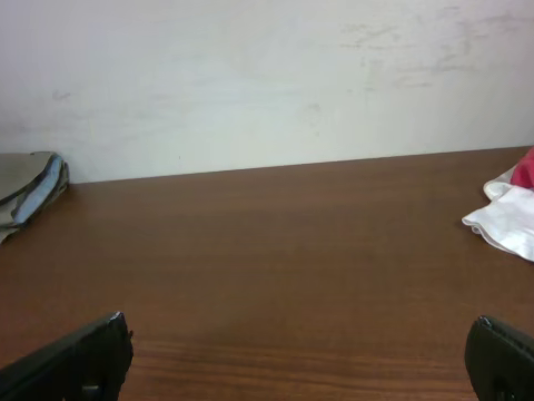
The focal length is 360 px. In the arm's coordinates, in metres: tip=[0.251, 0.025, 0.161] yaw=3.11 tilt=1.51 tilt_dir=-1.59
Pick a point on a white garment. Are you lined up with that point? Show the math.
White garment: pixel (522, 224)
Spot straight below the gripper: below the image
Offset right in the image ≈ 0.214 m
Offset up in the image ≈ 0.259 m
Image right, in the arm's axes = (cos(yaw), sin(yaw)) = (cos(3.11), sin(3.11)) = (-1.000, 0.032)
Image up, in the arm's axes = (-sin(yaw), cos(yaw)) = (-0.032, -1.000)
Move = offset right * image right + offset up * image up = 0.214 * (-1.000, 0.032) + 0.259 * (-0.032, -1.000) = (-0.222, -0.252) m
New position = tip + move = (0.251, 0.025) + (-0.222, -0.252) = (0.029, -0.227) m
Distance to move = sqrt((-0.222)^2 + (-0.252)^2) = 0.336 m
Lined up (within 0.02 m)? 0.336 >= 0.02, so no
